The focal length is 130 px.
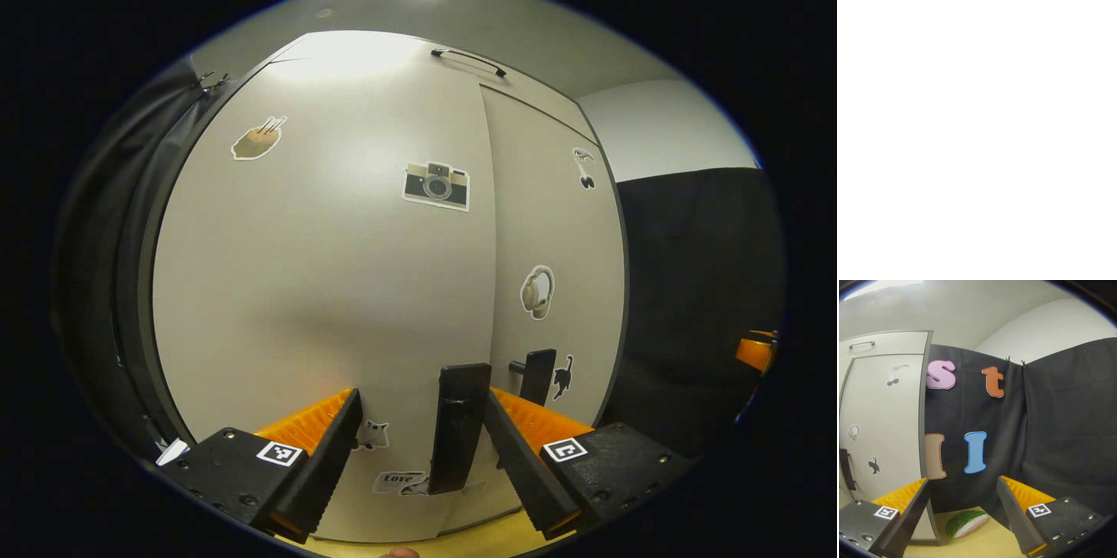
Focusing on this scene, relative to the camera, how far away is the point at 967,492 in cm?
79.7

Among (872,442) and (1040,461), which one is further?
(1040,461)

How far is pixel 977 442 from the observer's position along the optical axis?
831mm

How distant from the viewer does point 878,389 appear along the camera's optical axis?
284mm

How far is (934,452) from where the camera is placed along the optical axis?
0.716 metres

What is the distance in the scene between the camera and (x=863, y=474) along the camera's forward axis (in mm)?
228

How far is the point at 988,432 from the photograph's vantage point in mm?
866

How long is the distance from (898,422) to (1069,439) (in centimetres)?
88.9

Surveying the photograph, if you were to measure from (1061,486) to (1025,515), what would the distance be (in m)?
0.871

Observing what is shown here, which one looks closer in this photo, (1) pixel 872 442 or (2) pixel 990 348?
(1) pixel 872 442

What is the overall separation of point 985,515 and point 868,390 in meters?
0.932

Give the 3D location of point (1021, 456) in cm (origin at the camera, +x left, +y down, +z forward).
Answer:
(-34.8, 32.6, 93.8)

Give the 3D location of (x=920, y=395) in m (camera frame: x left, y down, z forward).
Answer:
(0.160, -0.077, 0.338)

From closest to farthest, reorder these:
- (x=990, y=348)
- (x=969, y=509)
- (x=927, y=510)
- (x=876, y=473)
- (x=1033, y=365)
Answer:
(x=876, y=473)
(x=927, y=510)
(x=969, y=509)
(x=1033, y=365)
(x=990, y=348)

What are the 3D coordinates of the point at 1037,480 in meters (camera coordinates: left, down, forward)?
(-0.449, 0.495, 0.795)

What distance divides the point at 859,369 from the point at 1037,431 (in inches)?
41.93

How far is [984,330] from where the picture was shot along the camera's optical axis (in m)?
1.493

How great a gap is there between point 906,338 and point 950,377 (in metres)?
0.444

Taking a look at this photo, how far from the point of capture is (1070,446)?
65.9 centimetres

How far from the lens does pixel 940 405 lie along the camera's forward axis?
2.451ft

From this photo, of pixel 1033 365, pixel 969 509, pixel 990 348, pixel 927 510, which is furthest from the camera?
pixel 990 348

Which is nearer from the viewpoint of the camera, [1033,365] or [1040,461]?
[1040,461]

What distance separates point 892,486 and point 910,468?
92 mm
